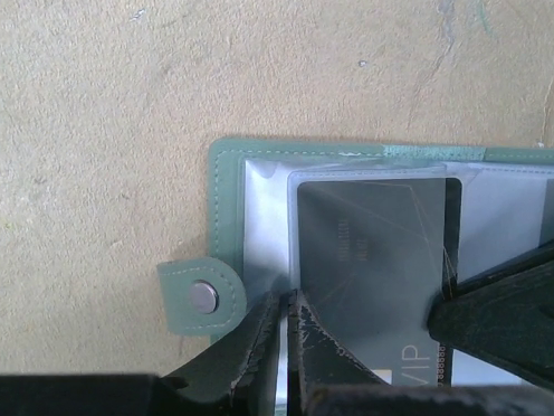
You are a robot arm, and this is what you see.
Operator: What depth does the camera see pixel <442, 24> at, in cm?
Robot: 14.9 centimetres
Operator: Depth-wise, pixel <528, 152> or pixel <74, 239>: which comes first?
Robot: pixel <74, 239>
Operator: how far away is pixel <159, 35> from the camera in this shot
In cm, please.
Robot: 13.6 centimetres
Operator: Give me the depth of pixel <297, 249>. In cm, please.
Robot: 14.7 centimetres
